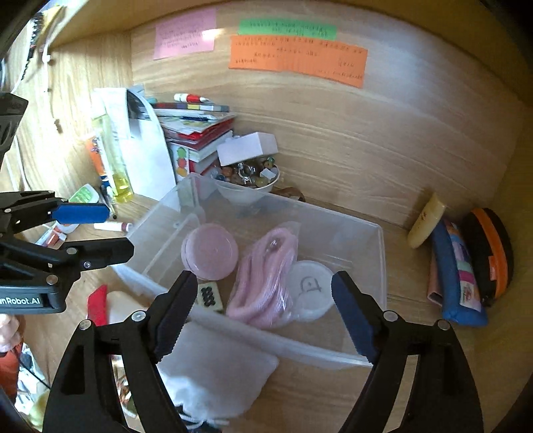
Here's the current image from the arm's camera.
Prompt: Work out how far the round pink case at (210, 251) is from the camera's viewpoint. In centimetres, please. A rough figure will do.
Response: approx. 20 centimetres

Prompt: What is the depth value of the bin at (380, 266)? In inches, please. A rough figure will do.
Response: approx. 7 inches

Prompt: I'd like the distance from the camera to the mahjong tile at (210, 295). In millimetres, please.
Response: approx. 201 millimetres

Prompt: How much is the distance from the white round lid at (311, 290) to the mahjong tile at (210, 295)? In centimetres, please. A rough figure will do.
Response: approx. 11 centimetres

